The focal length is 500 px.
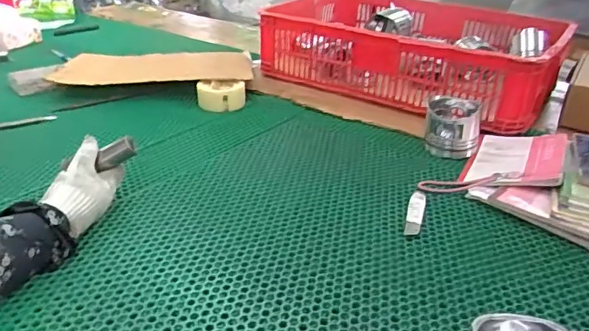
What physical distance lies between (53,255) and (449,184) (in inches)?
21.39

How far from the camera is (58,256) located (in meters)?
0.568

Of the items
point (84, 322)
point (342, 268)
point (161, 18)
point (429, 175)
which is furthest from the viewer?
point (161, 18)

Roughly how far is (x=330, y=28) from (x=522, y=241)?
0.588 meters

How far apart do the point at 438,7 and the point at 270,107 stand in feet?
1.826

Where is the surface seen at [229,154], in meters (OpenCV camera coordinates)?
(-0.108, -0.019, 0.838)

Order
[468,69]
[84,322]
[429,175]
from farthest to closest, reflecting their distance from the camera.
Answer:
[468,69] > [429,175] > [84,322]

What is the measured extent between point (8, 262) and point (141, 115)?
1.635 feet

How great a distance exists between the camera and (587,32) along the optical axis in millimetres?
1936

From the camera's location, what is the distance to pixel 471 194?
28.95 inches

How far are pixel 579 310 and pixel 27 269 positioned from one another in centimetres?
59.3

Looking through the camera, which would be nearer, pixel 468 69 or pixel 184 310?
pixel 184 310

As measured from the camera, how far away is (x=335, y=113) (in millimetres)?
995

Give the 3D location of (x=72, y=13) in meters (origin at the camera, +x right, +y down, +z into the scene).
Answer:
(-0.712, -0.488, 1.592)

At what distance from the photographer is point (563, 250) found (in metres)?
0.629

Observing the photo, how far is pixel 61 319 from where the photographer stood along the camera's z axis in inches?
20.17

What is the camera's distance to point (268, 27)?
3.638 feet

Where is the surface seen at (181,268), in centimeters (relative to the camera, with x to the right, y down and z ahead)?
(-13.1, 12.0, 58.5)

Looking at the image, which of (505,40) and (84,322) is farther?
(505,40)

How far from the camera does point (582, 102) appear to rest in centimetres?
99.5

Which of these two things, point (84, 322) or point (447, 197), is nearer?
point (84, 322)

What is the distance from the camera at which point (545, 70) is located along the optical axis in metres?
0.880

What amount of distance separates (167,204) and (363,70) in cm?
51.5
